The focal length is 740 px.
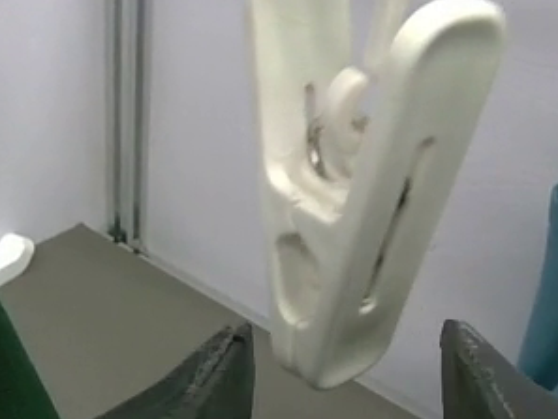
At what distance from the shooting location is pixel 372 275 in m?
0.087

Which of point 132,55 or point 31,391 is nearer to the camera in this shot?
point 31,391

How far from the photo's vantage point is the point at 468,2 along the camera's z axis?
0.227ft

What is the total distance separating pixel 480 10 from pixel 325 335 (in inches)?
1.68

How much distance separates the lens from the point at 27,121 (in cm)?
67.5

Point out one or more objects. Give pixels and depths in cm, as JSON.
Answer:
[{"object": "white clip", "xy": [359, 170], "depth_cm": 7.9}]

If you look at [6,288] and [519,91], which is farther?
[6,288]

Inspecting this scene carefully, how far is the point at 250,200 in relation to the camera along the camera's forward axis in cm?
70.2

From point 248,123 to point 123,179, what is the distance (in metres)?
0.182

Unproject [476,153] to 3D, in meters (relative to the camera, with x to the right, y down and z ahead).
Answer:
(0.149, -0.042, 0.546)

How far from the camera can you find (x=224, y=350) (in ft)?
0.414

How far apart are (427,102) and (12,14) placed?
610 millimetres

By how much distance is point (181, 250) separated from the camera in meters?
0.787

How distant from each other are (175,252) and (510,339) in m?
0.371

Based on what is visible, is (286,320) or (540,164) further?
(540,164)

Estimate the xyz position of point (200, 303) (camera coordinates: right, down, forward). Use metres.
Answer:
(-0.073, 0.089, 0.696)

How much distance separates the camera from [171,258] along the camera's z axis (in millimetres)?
799

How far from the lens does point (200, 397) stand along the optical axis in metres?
0.103
